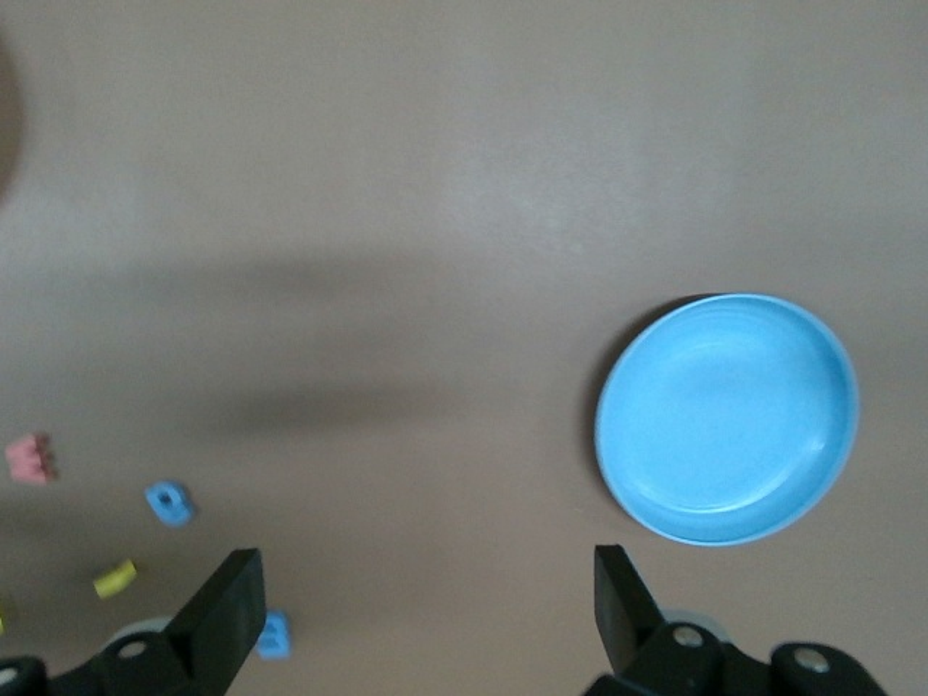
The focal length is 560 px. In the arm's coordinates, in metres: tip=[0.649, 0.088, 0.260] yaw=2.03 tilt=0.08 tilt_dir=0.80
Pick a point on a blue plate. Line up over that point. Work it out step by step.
Blue plate: at (727, 413)
Going straight down, the gripper lands at: (440, 364)
Gap right in the image ≈ 0.223 m
Gap up in the image ≈ -0.043 m
Image right, in the arm's axes = (cos(yaw), sin(yaw)) = (cos(2.03), sin(2.03)) = (-0.443, 0.896)
Image up, in the arm's axes = (-sin(yaw), cos(yaw)) = (-0.896, -0.443)
Move = gap right × image right + gap up × image up = 0.223 × (-0.443, 0.896) + (-0.043) × (-0.896, -0.443) = (-0.060, 0.219) m
New position = tip + move = (0.649, 0.088) + (-0.060, 0.219) = (0.589, 0.307) m
Length of the move = √((-0.060)² + 0.219²) = 0.227 m
Already lined up (within 0.02 m)? 0.227 ≥ 0.02, so no
